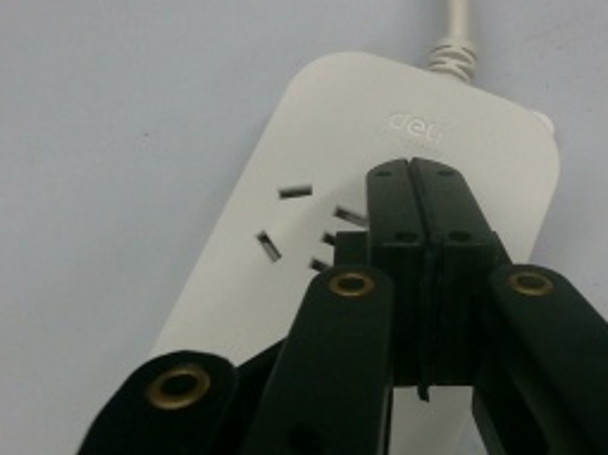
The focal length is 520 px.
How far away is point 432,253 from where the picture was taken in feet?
0.26

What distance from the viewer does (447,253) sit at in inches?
3.02

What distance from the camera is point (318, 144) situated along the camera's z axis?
127 millimetres

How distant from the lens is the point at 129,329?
15.7cm

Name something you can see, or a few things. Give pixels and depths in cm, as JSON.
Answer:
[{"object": "white power strip", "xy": [308, 129], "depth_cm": 12.9}]

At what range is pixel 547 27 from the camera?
0.504ft

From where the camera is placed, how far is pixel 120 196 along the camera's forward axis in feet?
0.56

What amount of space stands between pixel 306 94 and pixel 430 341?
7.4cm

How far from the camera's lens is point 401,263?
0.08 m

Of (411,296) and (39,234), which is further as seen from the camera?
(39,234)

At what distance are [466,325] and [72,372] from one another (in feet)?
0.40

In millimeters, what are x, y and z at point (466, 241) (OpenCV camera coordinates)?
(25, 2, 78)

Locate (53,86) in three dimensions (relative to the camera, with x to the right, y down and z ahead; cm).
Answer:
(-8.4, -4.8, 18.9)

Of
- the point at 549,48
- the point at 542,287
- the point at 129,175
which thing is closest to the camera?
the point at 542,287

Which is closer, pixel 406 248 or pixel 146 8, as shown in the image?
pixel 406 248

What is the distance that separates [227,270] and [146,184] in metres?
0.06

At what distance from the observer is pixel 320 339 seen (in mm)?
63

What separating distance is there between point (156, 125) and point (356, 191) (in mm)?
83
